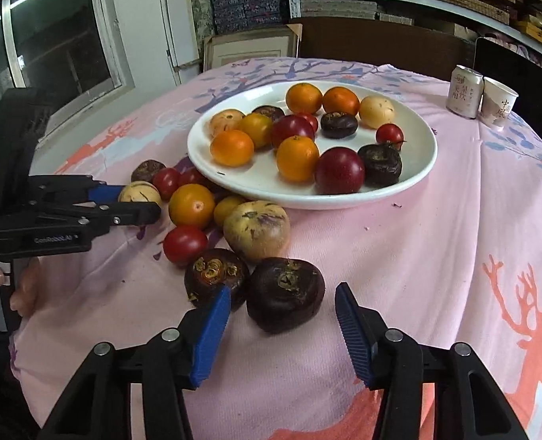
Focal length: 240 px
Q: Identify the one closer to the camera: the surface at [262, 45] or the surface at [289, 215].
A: surface at [289, 215]
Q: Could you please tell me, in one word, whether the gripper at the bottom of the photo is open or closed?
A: Open
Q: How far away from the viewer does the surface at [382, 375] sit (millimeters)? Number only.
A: 59
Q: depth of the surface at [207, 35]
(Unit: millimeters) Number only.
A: 1281
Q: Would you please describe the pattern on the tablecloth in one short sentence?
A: It has coral-like branching shapes in orange and blue on a pale pink background.
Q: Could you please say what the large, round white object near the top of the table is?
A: A white bowl
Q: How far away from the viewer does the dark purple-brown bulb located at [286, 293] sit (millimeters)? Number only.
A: 126
